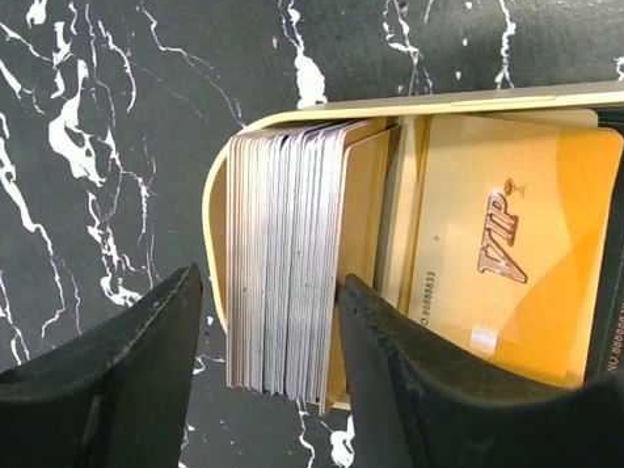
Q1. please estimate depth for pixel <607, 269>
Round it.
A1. about 6 inches

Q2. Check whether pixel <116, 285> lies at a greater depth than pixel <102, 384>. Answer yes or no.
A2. yes

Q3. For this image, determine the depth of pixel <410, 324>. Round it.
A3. about 4 inches

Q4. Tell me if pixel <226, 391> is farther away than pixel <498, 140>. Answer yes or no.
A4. yes

